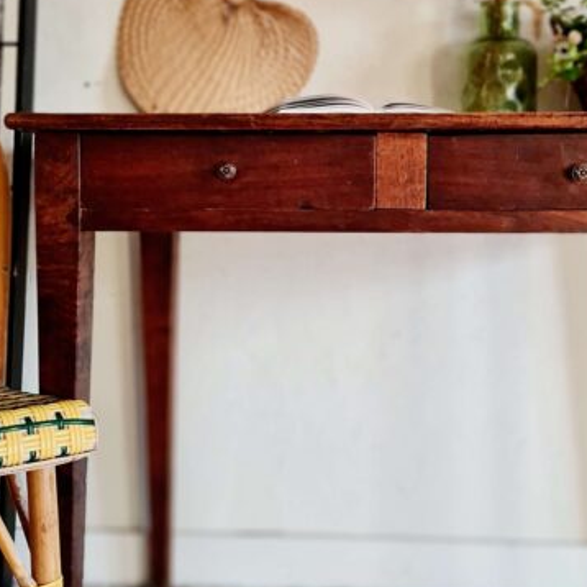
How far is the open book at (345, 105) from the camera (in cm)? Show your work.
Endpoints: (267, 110), (446, 110)
Real span ~ 23.9 cm
Apparent span = 446 - 267 = 179 px
Focal length ~ 940 px
Distance from the camera = focal length * real span / apparent span = 940 * 23.9 / 179 = 125.5 cm
